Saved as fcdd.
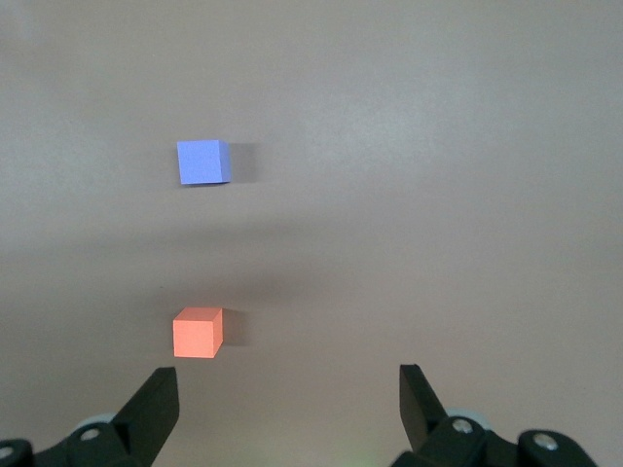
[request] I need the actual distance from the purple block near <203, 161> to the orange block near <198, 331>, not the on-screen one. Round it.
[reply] Roughly 25 cm.
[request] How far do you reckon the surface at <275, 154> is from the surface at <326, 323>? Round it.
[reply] About 29 cm apart.
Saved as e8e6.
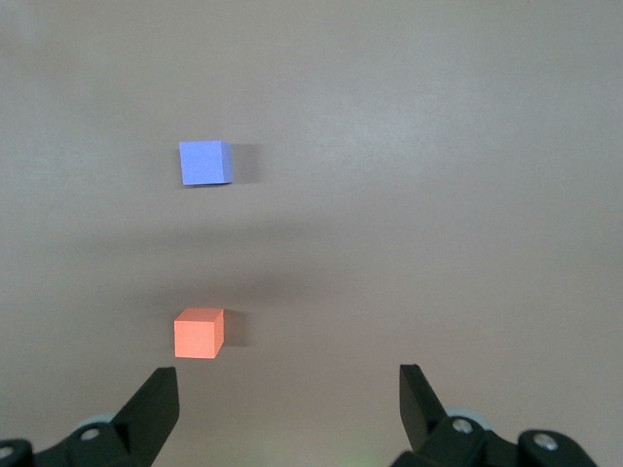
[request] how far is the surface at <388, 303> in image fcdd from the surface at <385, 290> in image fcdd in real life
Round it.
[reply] About 2 cm apart.
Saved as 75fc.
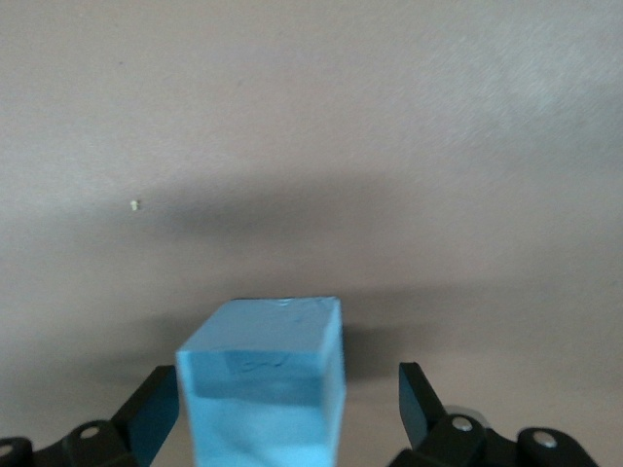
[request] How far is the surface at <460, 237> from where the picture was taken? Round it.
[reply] It's roughly 18 cm from the lens.
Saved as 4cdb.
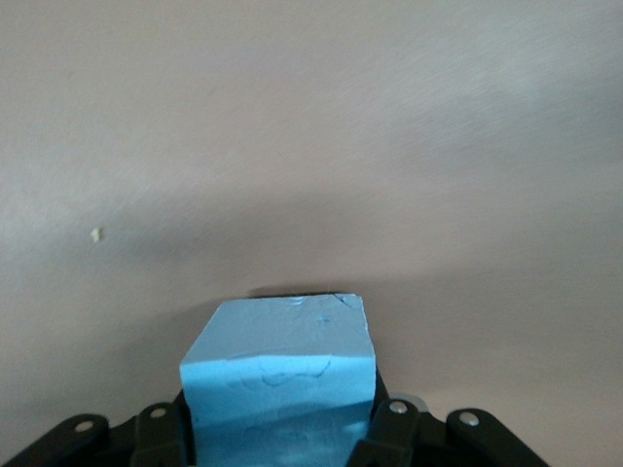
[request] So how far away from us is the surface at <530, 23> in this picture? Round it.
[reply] Roughly 16 cm from the viewpoint.
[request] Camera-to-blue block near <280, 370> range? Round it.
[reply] It's about 12 cm away.
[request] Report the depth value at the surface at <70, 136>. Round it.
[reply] I'd estimate 17 cm.
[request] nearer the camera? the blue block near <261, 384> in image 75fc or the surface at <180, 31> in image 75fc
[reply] Closer: the blue block near <261, 384> in image 75fc
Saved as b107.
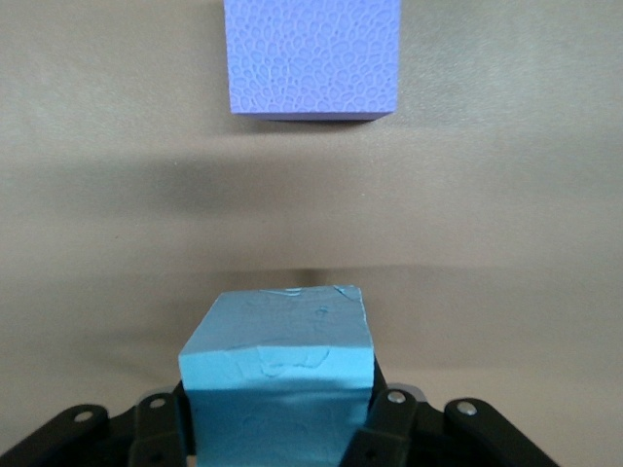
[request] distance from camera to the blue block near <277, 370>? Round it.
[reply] 11 cm or so.
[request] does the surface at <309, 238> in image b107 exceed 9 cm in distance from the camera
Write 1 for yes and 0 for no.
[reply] 1
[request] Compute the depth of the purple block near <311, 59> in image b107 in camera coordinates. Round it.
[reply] That's 12 cm.
